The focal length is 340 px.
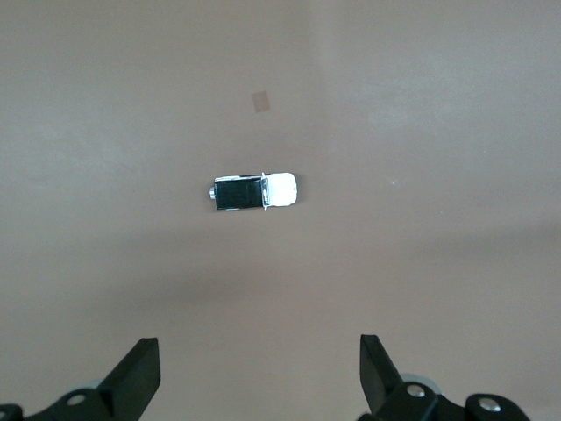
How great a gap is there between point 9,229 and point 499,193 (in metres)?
0.816

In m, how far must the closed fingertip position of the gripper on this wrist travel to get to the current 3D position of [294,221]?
0.399

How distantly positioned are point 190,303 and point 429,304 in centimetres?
40.7

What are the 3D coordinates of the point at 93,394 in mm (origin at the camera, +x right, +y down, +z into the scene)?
(-61, 57, 107)

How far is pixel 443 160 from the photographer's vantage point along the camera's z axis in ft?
1.758

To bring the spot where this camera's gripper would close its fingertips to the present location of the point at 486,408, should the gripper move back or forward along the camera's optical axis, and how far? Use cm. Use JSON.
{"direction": "back", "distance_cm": 7.2}

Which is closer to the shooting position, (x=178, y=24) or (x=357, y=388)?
(x=178, y=24)

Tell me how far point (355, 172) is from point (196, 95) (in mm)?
278

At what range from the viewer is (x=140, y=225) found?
56.6 cm

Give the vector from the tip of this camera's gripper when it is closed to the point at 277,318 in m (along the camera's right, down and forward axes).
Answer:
(0.000, 0.118, 0.421)

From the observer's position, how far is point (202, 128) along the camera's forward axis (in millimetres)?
539

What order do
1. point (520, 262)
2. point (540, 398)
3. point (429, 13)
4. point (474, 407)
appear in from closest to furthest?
point (474, 407) < point (429, 13) < point (520, 262) < point (540, 398)

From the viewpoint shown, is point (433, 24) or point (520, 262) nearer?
point (433, 24)

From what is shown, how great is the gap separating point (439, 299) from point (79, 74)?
691 millimetres

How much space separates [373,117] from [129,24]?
1.324 ft

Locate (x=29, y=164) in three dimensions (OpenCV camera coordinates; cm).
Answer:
(-41.8, -8.2, 55.5)

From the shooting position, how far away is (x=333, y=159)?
0.541 meters

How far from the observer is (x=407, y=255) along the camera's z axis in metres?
0.561

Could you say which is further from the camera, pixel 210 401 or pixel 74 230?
pixel 210 401

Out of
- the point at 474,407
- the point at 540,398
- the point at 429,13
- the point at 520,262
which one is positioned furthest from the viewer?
the point at 540,398

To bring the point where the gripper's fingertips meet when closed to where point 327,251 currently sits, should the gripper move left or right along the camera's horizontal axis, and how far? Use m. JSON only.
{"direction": "right", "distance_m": 0.084}

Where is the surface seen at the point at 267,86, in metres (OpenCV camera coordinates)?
(-0.024, -0.198, 0.526)

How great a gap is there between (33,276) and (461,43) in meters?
0.796

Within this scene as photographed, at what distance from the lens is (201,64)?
0.523 metres

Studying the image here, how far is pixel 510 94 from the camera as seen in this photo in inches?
20.37

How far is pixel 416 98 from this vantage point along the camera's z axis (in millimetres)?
522

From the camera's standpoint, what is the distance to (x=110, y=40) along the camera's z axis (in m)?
0.521
